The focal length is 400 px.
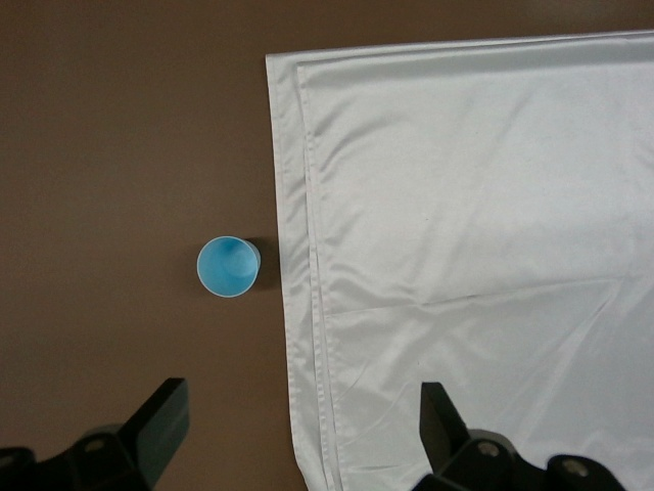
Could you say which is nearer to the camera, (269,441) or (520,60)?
(520,60)

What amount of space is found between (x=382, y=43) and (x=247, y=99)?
0.670 ft

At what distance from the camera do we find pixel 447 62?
55.0 cm

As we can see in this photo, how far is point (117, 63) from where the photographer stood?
21.60 inches

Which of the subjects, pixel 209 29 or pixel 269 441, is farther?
pixel 269 441

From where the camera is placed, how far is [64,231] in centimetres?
56.8

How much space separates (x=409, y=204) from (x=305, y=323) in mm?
231

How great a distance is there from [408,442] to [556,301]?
30.7cm

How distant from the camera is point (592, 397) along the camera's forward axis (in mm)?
597

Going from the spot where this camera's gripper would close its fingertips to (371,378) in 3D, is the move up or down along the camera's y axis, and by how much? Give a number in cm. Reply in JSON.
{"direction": "down", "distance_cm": 13.1}

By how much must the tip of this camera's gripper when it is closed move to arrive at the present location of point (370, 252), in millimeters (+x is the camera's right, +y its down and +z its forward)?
(68, -59, 411)

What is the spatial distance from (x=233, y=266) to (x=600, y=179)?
547 millimetres

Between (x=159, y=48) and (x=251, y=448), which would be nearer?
(x=159, y=48)

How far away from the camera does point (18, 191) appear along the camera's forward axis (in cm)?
56.2

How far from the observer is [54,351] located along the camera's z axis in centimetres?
58.2

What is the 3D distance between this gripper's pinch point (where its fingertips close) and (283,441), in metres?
0.50

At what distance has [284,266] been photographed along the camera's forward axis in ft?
1.89

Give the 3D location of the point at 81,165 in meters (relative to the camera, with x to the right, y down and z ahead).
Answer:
(-0.355, -0.121, 0.561)

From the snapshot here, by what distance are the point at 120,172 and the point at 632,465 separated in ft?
2.90

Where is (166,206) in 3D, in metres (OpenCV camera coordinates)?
(-0.236, -0.063, 0.568)

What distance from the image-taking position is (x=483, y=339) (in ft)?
1.93

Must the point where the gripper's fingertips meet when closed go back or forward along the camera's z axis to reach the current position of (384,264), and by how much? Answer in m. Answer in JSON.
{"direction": "forward", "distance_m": 0.413}

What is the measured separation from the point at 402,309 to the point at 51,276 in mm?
515

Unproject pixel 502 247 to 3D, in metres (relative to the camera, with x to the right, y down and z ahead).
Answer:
(0.251, -0.004, 0.576)

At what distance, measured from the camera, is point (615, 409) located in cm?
59.9
